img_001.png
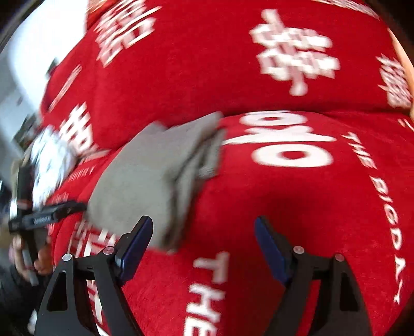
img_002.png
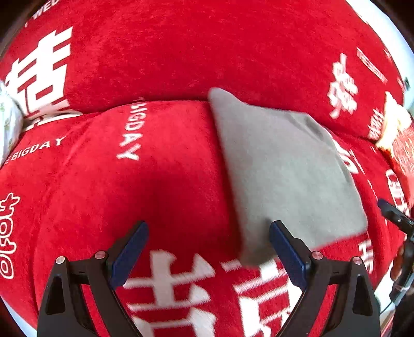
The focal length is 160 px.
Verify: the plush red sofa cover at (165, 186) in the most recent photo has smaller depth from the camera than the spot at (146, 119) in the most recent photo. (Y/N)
Y
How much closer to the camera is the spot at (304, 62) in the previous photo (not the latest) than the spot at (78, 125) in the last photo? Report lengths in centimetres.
4.0 centimetres
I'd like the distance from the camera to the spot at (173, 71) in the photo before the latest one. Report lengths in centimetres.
31.5 centimetres
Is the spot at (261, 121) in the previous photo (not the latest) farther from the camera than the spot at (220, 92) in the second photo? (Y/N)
Y
